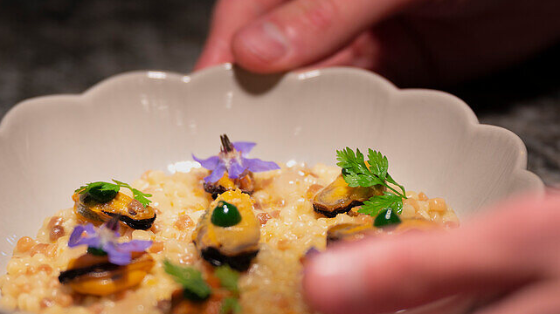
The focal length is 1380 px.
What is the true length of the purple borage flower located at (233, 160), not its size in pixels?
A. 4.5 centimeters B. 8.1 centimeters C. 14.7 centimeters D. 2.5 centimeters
D
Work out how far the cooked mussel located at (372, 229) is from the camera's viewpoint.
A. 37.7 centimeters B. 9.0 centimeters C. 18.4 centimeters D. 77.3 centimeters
A
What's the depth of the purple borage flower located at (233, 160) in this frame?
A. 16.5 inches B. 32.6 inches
A
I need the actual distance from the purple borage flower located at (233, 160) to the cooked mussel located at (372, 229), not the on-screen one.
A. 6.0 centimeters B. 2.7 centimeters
A
